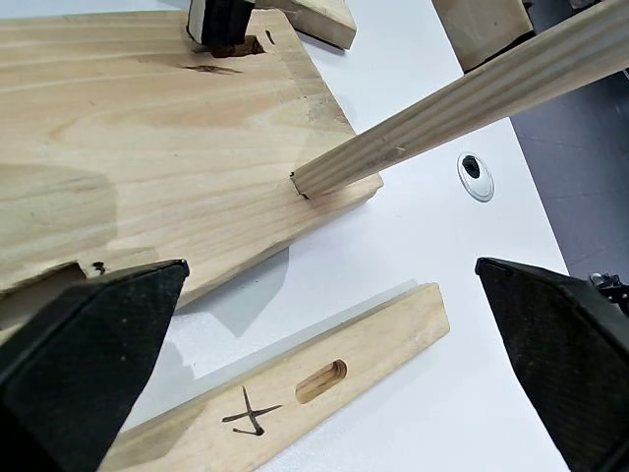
Seen from the camera, pixel (569, 30) lies at a depth of 3.2 inches.
The z-distance from the camera to pixel (195, 434) is 5.3 inches.
Of pixel (565, 302) and pixel (160, 422), the shallower in depth is pixel (565, 302).
The vector from pixel (195, 434) to pixel (565, 302) has a length of 5.8 inches.
The picture puts pixel (432, 307) at a depth of 8.3 inches.
Looking at pixel (188, 361) and pixel (139, 365), the one further back is pixel (188, 361).
The direct distance between pixel (569, 30) and pixel (139, 365) works out to 5.8 inches.
